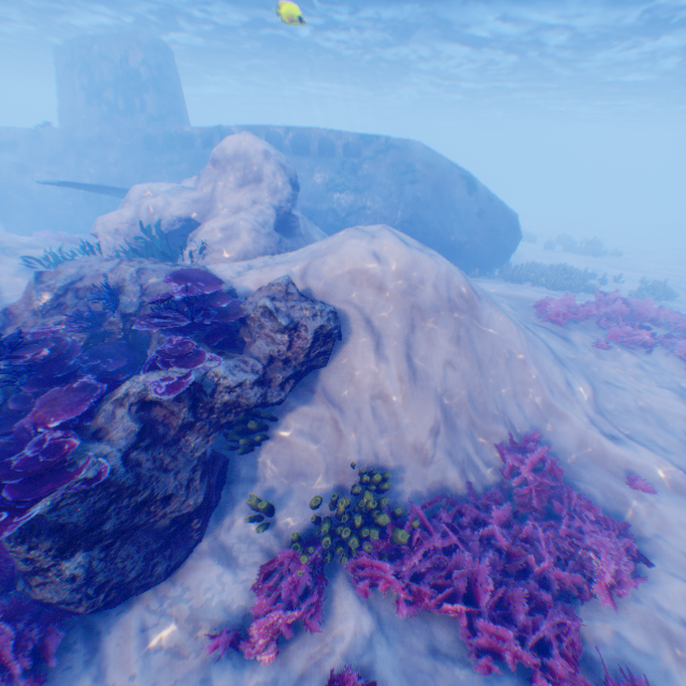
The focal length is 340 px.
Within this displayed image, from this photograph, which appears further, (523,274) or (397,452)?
(523,274)

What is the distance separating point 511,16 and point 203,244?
21265mm

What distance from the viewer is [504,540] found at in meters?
5.31

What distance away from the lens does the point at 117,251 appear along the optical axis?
34.3 feet

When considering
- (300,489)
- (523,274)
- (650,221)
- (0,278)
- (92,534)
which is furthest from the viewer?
(650,221)

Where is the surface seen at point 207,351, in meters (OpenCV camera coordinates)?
(-2.20, 0.13, 5.55)

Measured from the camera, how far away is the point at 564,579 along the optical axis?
5.14m

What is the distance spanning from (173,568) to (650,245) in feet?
144

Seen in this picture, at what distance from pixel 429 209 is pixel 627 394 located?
10685 millimetres

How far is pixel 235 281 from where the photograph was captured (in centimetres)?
780

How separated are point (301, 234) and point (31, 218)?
2044 centimetres

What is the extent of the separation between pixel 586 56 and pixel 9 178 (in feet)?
125

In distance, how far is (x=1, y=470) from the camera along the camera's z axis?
3.84 metres

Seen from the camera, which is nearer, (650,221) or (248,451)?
(248,451)

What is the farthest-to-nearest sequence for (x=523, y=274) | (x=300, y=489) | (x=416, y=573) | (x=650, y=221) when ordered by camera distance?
1. (x=650, y=221)
2. (x=523, y=274)
3. (x=300, y=489)
4. (x=416, y=573)

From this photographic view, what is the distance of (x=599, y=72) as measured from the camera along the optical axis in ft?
88.5

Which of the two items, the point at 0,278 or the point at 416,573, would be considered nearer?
the point at 416,573

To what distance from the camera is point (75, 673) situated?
4.00 metres

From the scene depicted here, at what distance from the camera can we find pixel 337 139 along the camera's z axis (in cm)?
1678

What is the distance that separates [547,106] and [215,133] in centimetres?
4391

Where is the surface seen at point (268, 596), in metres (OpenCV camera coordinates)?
(-1.00, 3.39, 4.58)

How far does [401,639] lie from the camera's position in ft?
15.1

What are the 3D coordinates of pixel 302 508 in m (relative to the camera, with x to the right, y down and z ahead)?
(-0.67, 2.77, 5.73)
